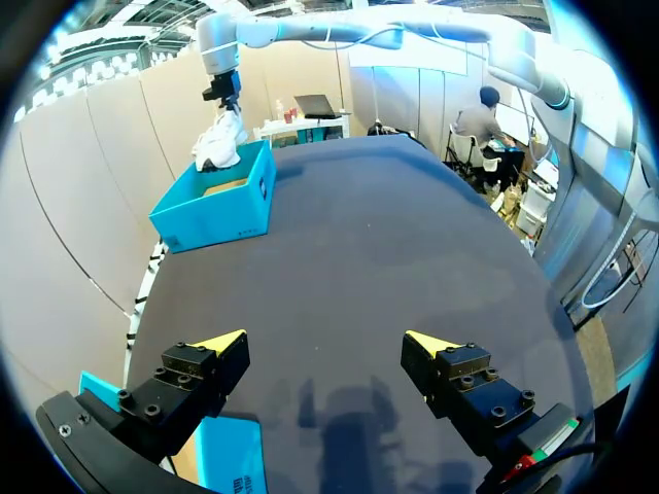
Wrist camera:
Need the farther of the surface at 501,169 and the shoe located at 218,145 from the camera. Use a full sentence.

Of the surface at 501,169 and the shoe located at 218,145, the camera is farther from the surface at 501,169.

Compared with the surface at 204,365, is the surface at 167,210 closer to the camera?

No

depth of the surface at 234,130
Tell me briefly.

The surface at 234,130 appears at a camera distance of 45.0cm.

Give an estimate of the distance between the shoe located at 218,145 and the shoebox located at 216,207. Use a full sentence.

Measured in 3D, the distance from the shoe located at 218,145 to the shoebox located at 216,207 is 14.9cm.

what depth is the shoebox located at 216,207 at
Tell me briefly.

The depth of the shoebox located at 216,207 is 43.6cm.

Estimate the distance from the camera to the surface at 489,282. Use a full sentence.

Along the camera's viewing axis, the surface at 489,282 is 34.6cm out.

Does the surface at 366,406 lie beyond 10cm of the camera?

Yes

